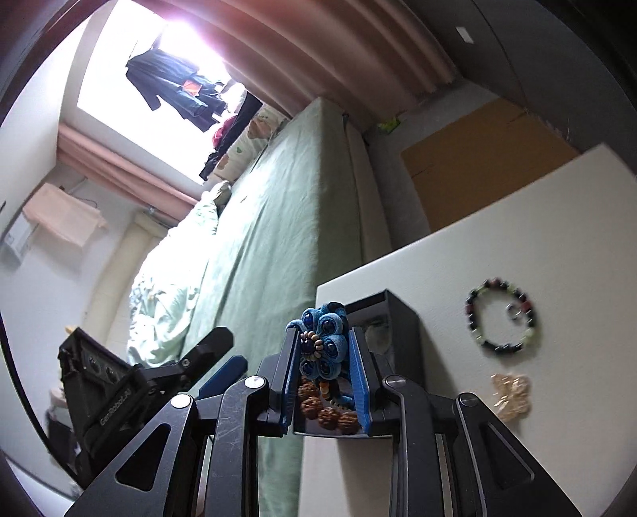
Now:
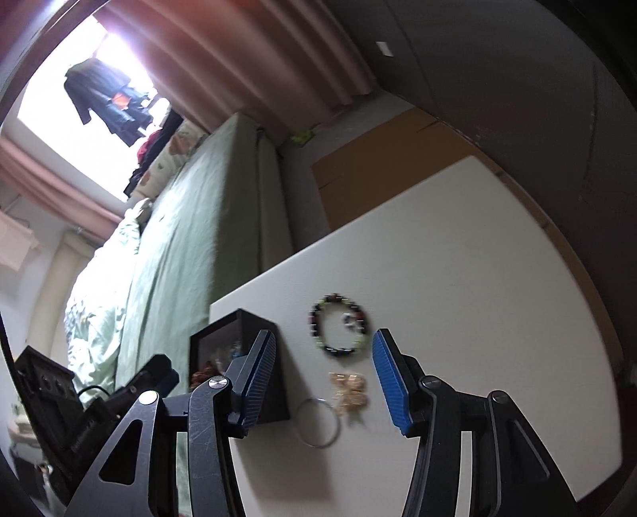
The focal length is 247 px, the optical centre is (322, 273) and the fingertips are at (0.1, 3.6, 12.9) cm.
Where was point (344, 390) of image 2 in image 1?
[509, 395]
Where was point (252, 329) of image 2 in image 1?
[396, 313]
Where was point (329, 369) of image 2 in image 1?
[487, 369]
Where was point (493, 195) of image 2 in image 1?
[630, 187]
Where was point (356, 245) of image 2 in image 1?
[508, 227]
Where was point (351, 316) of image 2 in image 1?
[517, 307]
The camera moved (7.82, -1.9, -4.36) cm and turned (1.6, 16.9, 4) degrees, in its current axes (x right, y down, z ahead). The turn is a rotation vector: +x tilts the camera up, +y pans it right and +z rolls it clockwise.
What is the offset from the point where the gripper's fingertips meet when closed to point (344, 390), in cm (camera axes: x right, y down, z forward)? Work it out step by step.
In image 1: (509, 395)
Lens distortion: too large to triangulate
Depth by eye ≈ 19.8 cm
Right of the camera ≈ 2.0 cm
Down from the camera ≈ 10.2 cm
Offset = (right, down, depth) - fingertips = (2.0, 10.2, 19.8) - (0.1, 3.6, 12.9) = (1.9, 6.6, 6.9) cm
Is that point where the fingertips would close? no
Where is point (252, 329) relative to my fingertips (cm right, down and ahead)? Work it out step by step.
In image 1: (396, 313)
Lens distortion: too large to triangulate
Depth by eye ≈ 23.8 cm
Right of the camera ≈ -7.0 cm
Down from the camera ≈ 5.6 cm
Offset = (right, down, depth) - fingertips = (-7.0, 5.6, 23.8) - (0.1, 3.6, 12.9) = (-7.1, 2.0, 10.9) cm
Is that point where the fingertips would close? no
